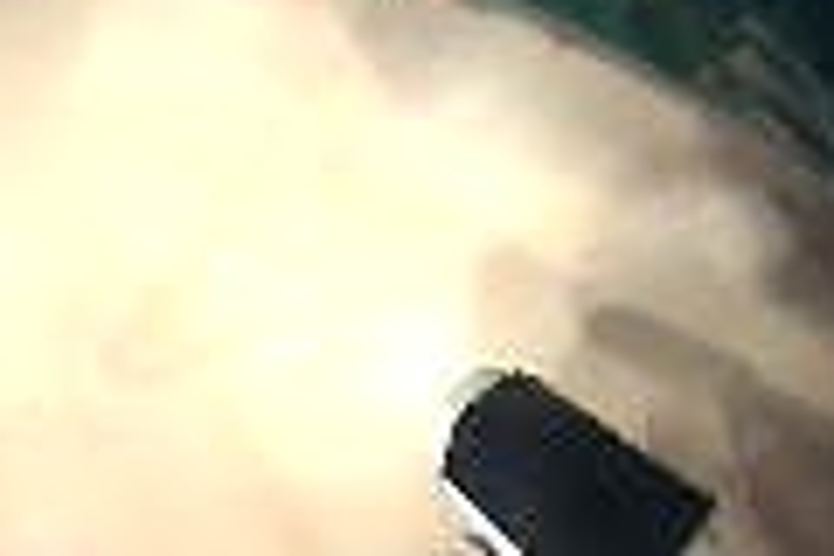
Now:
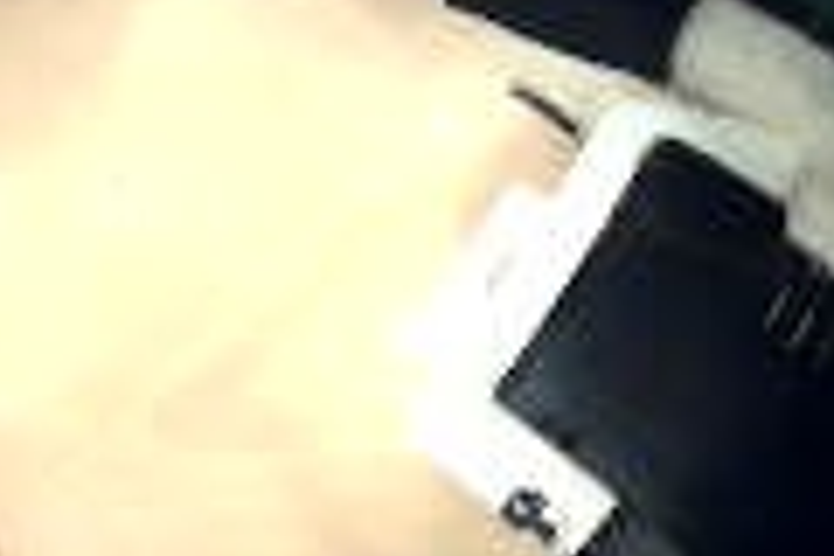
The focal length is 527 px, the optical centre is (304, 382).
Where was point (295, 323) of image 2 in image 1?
[215, 266]
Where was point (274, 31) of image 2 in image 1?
[198, 20]
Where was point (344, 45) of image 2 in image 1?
[247, 25]
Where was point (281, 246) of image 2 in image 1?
[203, 197]
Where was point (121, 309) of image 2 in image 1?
[80, 272]
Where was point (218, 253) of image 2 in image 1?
[156, 210]
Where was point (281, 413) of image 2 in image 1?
[207, 355]
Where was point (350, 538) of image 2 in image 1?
[270, 481]
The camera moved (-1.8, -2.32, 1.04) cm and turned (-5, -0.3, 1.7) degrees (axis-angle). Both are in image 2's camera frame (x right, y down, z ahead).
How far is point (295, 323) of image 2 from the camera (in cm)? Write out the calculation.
Match in image 1: (215, 266)
Lens distortion: small
With the camera's turn undone = (215, 266) rotated by (5, 0.3, -1.7) degrees = (212, 220)
Parallax in y = 220 − 323 = -103 px
Pixels from centre = 220 − 382 = -162 px
Depth = (focal length × move down − pixels from centre × move ahead) ÷ parallax = (527 × (-2.32) − (-162) × 1.04) ÷ (-103) = (-1222.64 − (-168.48)) ÷ (-103) = -1054.16 ÷ (-103) = 10.2 cm
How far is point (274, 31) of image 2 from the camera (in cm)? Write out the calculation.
Match in image 1: (198, 20)
Lens distortion: too large to triangulate
Depth by eye ≈ 7.4 cm
